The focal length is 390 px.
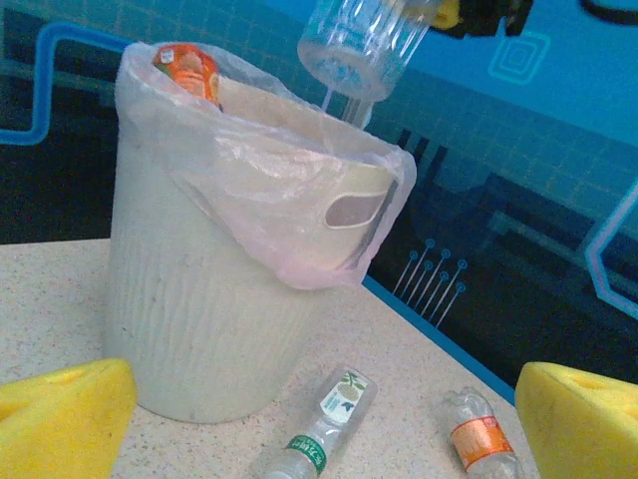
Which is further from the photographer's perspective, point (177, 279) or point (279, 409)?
point (279, 409)

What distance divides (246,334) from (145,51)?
10.14 inches

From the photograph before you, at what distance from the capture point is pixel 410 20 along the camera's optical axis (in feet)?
0.788

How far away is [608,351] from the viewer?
562 mm

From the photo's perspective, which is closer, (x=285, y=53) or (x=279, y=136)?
(x=279, y=136)

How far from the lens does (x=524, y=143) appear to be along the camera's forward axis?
620 mm

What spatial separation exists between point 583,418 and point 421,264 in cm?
70.7

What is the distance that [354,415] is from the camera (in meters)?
0.394

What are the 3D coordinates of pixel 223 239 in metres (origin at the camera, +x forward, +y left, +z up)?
(0.277, 0.068, 0.000)

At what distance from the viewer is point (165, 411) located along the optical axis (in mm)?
373

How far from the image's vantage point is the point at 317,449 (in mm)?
354

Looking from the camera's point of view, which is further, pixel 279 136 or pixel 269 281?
pixel 269 281

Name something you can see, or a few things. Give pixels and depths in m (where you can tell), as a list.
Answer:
- thin clear liner (289, 170)
- bin (199, 299): 0.308 m

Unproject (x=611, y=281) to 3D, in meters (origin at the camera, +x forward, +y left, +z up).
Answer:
(0.555, -0.423, -0.062)

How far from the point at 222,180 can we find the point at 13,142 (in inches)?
15.17

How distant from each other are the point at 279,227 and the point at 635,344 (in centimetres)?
56.7

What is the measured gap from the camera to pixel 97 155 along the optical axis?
1.767ft

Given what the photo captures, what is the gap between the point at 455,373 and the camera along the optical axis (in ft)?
2.036
